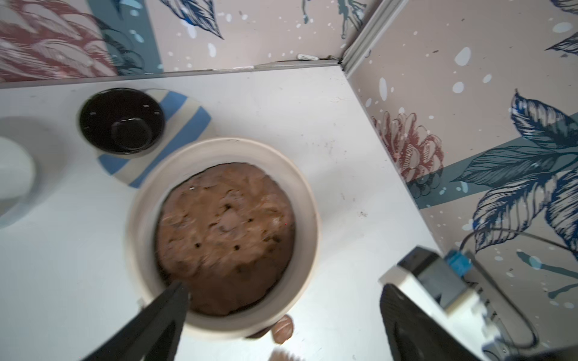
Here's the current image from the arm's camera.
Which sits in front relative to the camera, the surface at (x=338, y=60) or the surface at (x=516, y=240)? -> The nearer one is the surface at (x=516, y=240).
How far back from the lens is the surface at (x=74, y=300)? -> Estimated at 276 mm.
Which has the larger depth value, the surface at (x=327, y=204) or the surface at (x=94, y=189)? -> My answer is the surface at (x=327, y=204).
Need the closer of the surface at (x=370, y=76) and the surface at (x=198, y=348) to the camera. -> The surface at (x=198, y=348) is in front.
